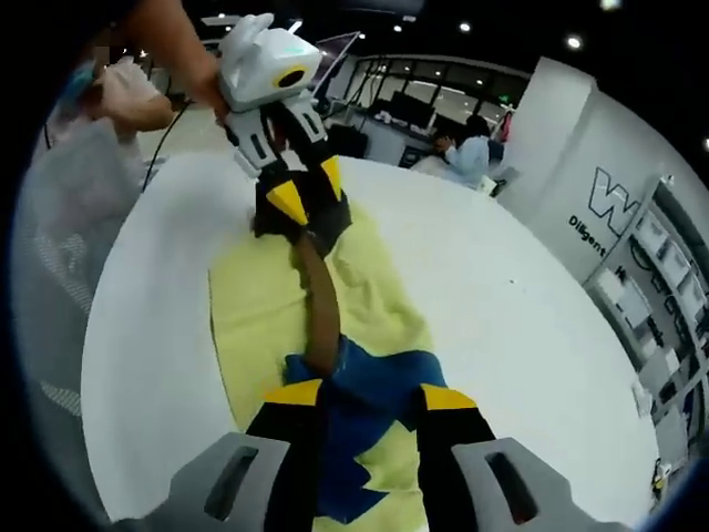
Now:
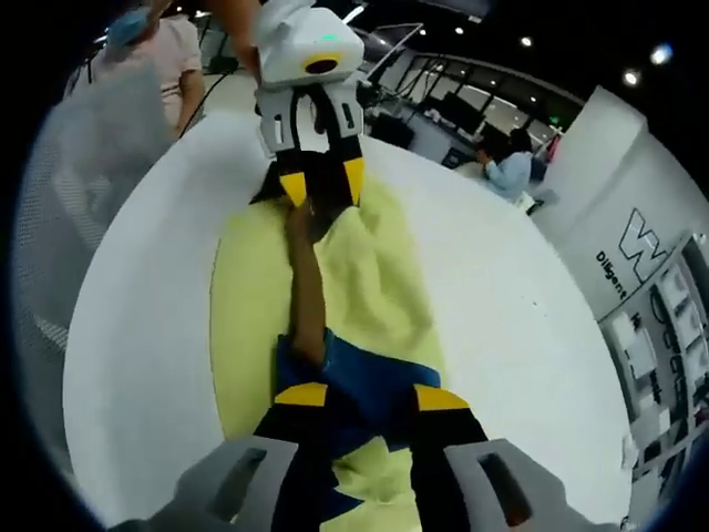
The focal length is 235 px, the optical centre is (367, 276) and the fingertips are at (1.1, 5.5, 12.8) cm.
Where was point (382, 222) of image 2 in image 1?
[355, 231]
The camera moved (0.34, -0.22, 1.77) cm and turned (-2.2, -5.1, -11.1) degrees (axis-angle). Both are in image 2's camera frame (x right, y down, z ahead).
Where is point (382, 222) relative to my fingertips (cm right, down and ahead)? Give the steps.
Match in image 1: (355, 231)
Lens distortion: small
With the camera's turn undone = (355, 231) rotated by (2.2, 5.1, 11.1) degrees = (386, 222)
Disparity in x = 386 − 382 = 4 px, too small to triangulate
Depth ≈ 23.9 cm
Right of the camera ≈ 1.6 cm
Down from the camera ≈ -5.7 cm
From the fingertips = (right, down, depth) − fingertips = (1.6, -5.7, 23.9) − (1.1, 5.5, 12.8) = (0.5, -11.2, 11.1) cm
Would closing now pinch that exact spot? no
